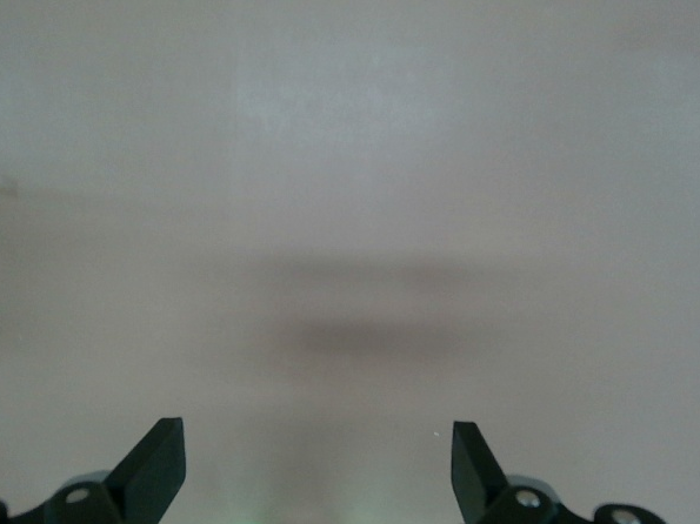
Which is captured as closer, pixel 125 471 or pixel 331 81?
pixel 125 471

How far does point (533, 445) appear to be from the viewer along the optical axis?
61.3 centimetres

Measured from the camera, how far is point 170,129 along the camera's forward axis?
1.753 feet

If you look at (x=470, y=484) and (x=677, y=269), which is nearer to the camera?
(x=470, y=484)

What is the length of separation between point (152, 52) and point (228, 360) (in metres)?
0.381

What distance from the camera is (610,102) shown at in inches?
20.61

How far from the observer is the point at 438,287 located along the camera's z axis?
57.0cm

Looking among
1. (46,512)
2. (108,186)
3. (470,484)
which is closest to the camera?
(46,512)

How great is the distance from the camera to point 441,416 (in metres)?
0.606

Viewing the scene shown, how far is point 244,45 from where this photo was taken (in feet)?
1.688

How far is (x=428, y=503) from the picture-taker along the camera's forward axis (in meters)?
0.633

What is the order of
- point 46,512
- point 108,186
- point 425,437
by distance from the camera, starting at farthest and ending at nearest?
point 425,437 → point 108,186 → point 46,512

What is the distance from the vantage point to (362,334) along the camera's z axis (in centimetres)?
58.3

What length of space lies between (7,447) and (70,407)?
11.0 cm

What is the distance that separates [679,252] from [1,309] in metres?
0.860

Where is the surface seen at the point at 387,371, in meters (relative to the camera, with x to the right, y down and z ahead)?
(0.049, 0.144, 0.593)

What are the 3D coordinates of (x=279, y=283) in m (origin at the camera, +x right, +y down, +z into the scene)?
(-0.088, 0.027, 0.570)

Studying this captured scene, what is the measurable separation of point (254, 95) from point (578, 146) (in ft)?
1.259

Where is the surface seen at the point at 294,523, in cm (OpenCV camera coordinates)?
(-7.9, 37.3, 64.1)

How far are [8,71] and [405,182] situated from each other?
0.476 m

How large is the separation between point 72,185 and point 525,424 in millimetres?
654

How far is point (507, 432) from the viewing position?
0.610 metres

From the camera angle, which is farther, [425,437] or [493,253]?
[425,437]
